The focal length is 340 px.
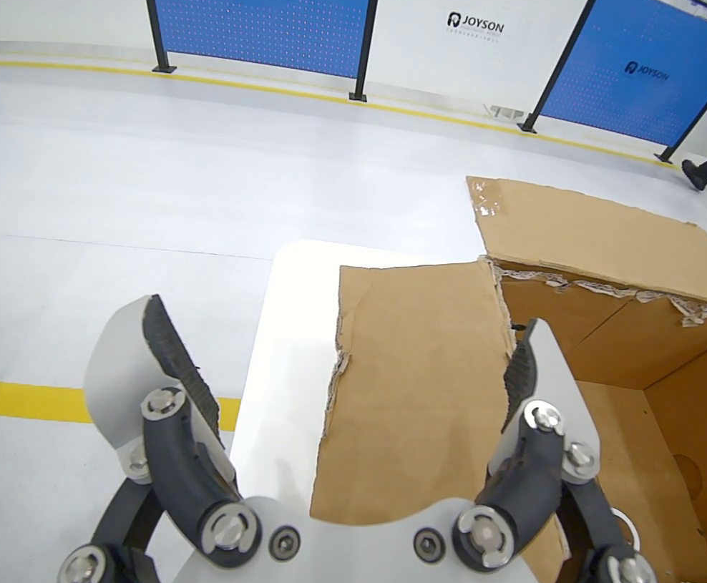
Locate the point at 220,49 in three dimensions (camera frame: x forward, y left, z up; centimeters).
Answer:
(235.3, 91.9, 168.0)

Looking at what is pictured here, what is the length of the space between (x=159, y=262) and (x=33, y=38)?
7.829 ft

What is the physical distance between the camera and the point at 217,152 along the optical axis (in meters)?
1.787

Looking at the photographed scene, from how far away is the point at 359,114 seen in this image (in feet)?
8.092

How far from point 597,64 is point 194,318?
10.543 feet

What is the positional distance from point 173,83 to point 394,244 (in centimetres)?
194.9

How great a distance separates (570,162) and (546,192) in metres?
2.845

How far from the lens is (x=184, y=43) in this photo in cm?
230.8

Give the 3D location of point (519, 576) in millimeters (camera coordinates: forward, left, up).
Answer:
(64, -34, -58)

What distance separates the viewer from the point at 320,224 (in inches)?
61.33

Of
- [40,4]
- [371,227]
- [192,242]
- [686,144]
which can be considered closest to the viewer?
[192,242]

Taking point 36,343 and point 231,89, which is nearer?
point 36,343

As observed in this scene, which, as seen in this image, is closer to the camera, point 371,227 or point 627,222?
point 627,222

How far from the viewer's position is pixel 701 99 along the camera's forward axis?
2600 mm

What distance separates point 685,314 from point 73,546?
3.880 feet

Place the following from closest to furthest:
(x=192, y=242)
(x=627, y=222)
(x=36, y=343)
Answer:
(x=627, y=222) → (x=36, y=343) → (x=192, y=242)

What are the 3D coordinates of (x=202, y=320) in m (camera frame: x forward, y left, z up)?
(1.121, 0.501, -0.097)

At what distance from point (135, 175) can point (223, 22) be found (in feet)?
4.735

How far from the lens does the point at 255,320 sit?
1163 millimetres

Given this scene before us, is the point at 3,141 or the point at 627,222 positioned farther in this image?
the point at 3,141

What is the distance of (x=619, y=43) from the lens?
2.344 meters

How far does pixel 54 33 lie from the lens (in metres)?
2.166

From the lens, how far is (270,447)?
0.985 feet
